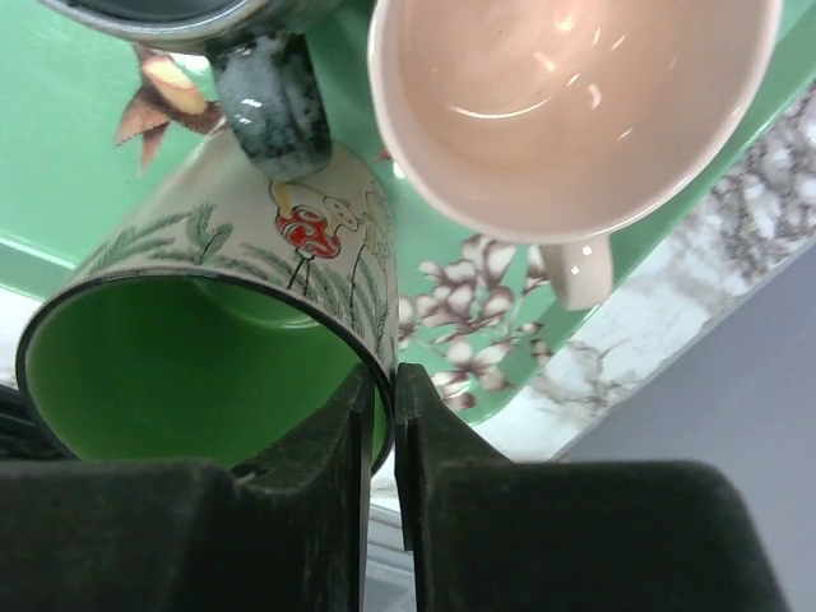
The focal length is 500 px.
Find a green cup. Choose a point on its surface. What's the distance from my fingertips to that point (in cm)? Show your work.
Where the fingertips would meet: pixel (387, 370), depth ≈ 14.9 cm
Green cup: pixel (225, 311), depth ≈ 19.4 cm
Ahead = object depth - fingertip depth = 19.4 - 14.9 = 4.5 cm
Right of the fingertips ≈ -6.5 cm
Down from the fingertips ≈ -1.7 cm
Total distance = √(ahead² + right² + down²) = √(4.5² + (-6.5)² + (-1.7)²) = 8.1 cm
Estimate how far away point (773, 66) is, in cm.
19.0
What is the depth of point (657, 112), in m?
0.137
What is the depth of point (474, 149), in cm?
16.8
